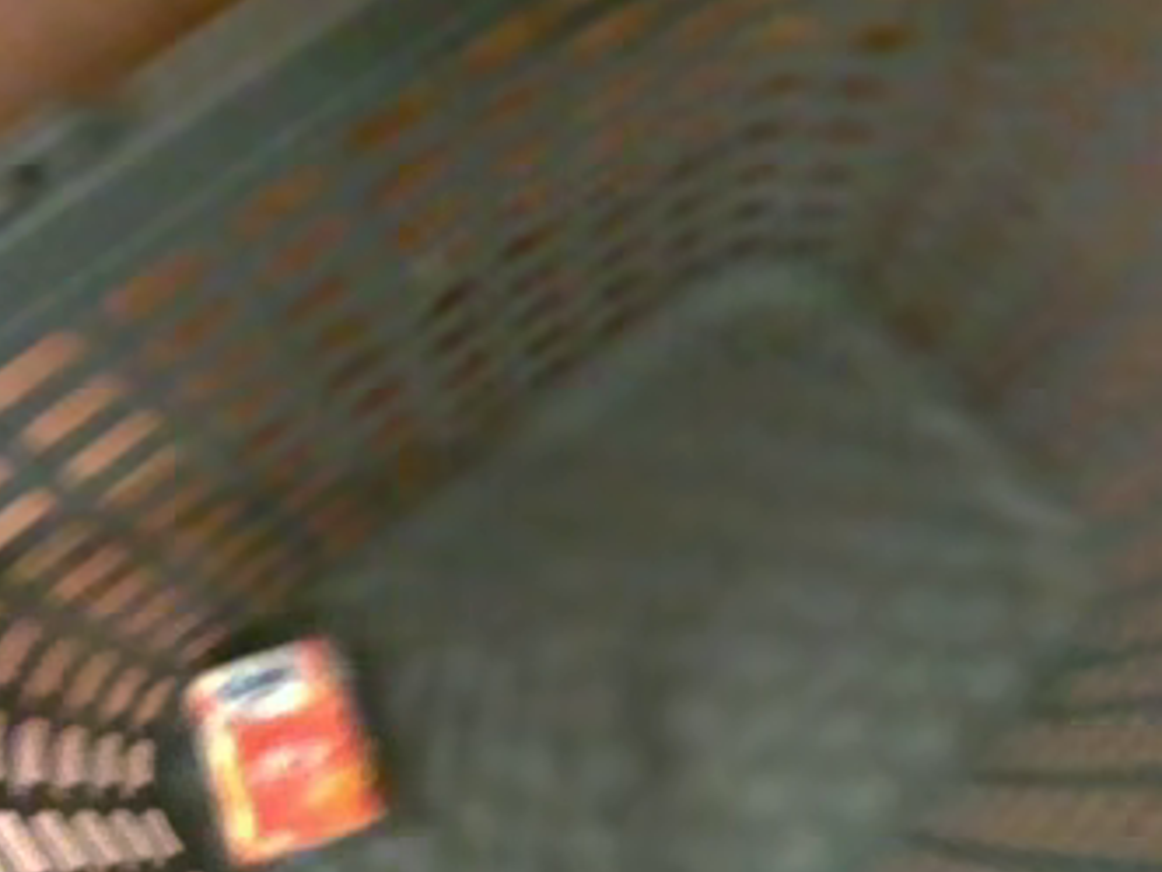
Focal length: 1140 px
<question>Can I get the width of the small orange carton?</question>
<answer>approximately 0.057 meters</answer>
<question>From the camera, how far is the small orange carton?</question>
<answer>approximately 0.429 meters</answer>
